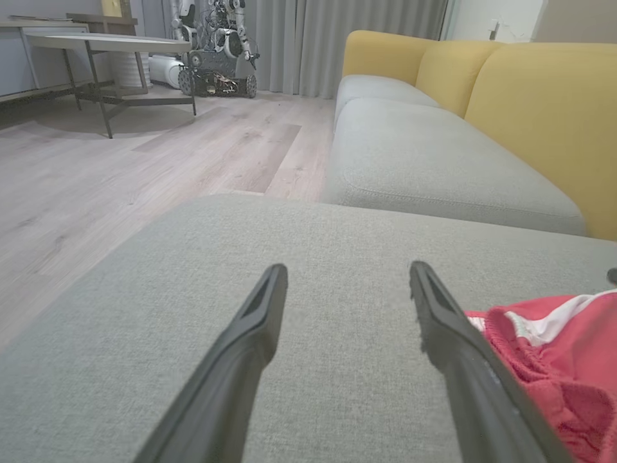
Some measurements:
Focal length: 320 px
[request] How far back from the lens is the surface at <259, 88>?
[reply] 141.8 inches
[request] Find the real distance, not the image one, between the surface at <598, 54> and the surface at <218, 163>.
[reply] 57.6 inches
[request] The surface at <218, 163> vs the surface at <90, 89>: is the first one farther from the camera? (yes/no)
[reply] no
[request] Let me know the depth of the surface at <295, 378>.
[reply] 8.4 inches
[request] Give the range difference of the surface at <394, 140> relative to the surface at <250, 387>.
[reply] 29.2 inches
